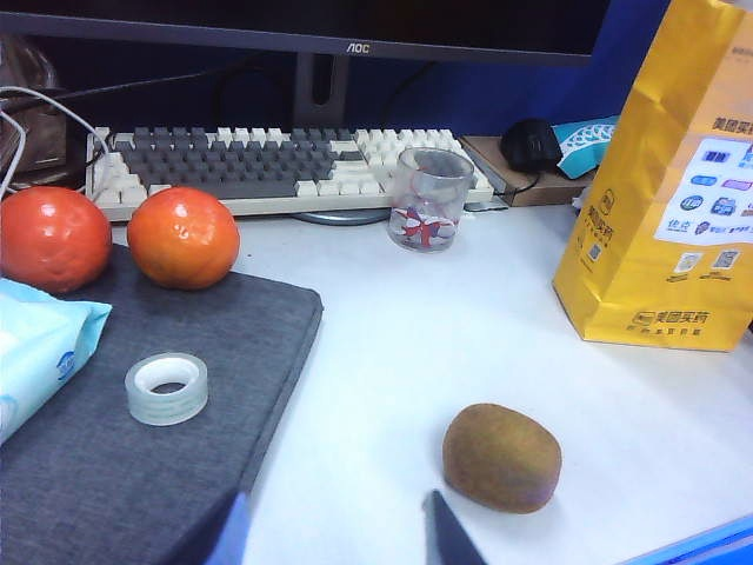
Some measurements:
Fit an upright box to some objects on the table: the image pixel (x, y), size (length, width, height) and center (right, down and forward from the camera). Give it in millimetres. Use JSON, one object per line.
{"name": "brown kiwi", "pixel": [500, 458], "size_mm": [67, 41, 53], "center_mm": [73, 113, 325]}

